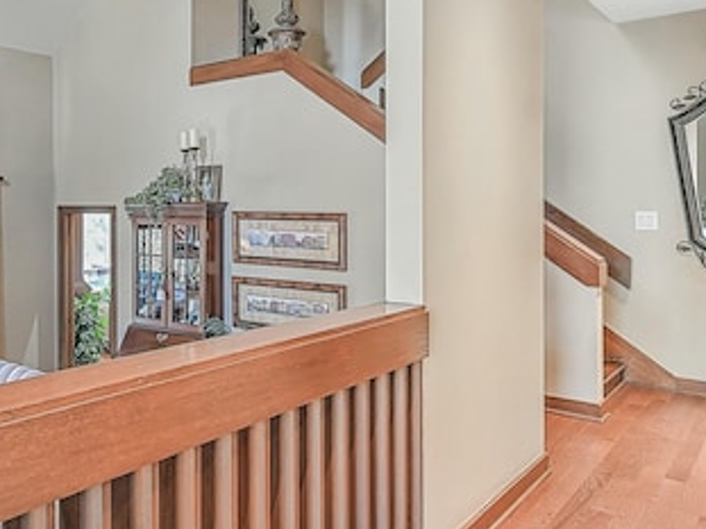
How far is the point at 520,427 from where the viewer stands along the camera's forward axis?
9.96ft

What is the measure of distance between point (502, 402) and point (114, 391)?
6.39 feet

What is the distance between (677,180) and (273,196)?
2.59 metres

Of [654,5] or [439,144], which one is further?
[654,5]

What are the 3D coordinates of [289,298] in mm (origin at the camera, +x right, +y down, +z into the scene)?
(-411, 205, 4412)

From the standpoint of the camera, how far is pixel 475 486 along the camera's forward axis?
2.67 m

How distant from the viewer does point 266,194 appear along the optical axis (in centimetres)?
442

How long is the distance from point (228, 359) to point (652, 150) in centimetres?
430

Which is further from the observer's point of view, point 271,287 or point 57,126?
point 57,126

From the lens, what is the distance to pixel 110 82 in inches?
202

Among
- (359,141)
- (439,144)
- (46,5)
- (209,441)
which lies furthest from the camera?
(46,5)

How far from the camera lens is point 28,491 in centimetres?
102

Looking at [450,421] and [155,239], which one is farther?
[155,239]

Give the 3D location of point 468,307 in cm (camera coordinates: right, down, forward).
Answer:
(37, 14, 254)

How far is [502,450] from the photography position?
9.44 ft

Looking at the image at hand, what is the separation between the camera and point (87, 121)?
5.29m

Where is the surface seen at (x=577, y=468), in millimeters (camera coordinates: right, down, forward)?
(966, 899, 3473)

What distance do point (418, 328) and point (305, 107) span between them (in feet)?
7.82

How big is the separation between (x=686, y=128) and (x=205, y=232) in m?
3.11

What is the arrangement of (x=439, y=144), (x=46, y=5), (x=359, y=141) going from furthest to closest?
(x=46, y=5)
(x=359, y=141)
(x=439, y=144)

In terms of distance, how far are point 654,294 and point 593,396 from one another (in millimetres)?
1175

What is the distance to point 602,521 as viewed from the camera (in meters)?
2.92

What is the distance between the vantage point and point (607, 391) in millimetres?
4768
